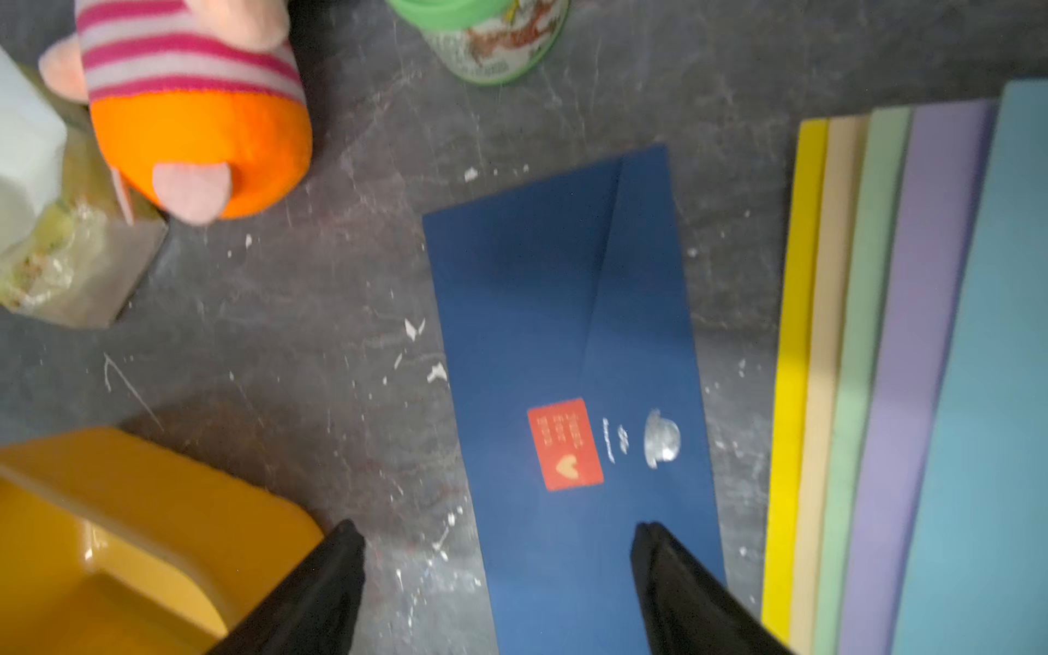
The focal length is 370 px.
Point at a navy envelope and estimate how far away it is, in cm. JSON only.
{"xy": [566, 341], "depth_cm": 16.4}
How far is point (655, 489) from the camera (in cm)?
16.0
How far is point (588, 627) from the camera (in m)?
0.18
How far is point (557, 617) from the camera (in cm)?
17.9
